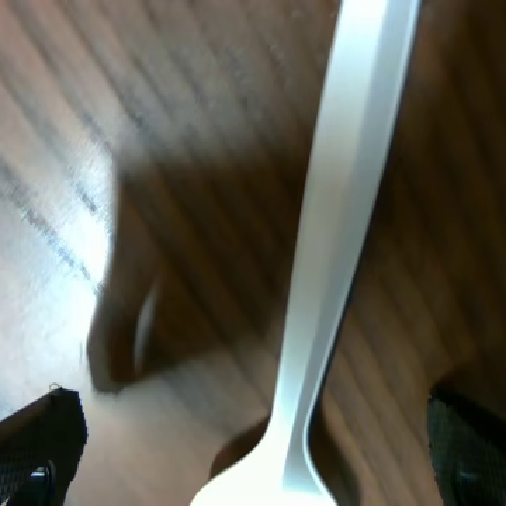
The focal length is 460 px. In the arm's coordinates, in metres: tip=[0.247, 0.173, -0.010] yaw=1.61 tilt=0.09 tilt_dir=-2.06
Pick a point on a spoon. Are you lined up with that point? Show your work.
Spoon: at (273, 477)
Going straight down, the gripper lands at: (247, 403)
Gap right in the image ~ 0.006 m
Gap up in the image ~ -0.013 m
Image right, in the arm's axes = (cos(yaw), sin(yaw)) = (cos(1.61), sin(1.61)) = (-0.039, 0.999)
Image up, in the arm's axes = (-sin(yaw), cos(yaw)) = (-0.999, -0.039)
Move = gap right * image right + gap up * image up = 0.006 * (-0.039, 0.999) + (-0.013) * (-0.999, -0.039) = (0.013, 0.007) m
New position = tip + move = (0.247, 0.173) + (0.013, 0.007) = (0.260, 0.180) m
Distance to move = sqrt(0.013**2 + 0.007**2) = 0.015 m
Lined up (within 0.02 m)? 0.015 < 0.02, so yes
